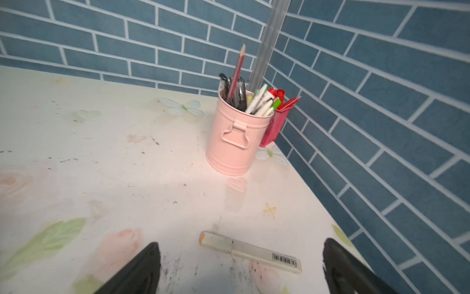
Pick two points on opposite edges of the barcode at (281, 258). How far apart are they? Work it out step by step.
Physical span ~ 3.4 cm
Endpoints: (272, 256), (296, 263)
Span in the image = sqrt((296 - 272)**2 + (263 - 256)**2) = 25 px
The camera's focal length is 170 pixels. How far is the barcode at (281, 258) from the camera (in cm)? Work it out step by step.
Depth = focal length * physical span / span in the image = 170 * 3.4 / 25 = 23.1 cm
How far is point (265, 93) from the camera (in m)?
0.269
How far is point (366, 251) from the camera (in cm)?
29.7
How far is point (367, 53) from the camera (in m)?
0.292
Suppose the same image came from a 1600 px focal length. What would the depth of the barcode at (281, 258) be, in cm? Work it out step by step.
Depth = focal length * physical span / span in the image = 1600 * 3.4 / 25 = 217.6 cm
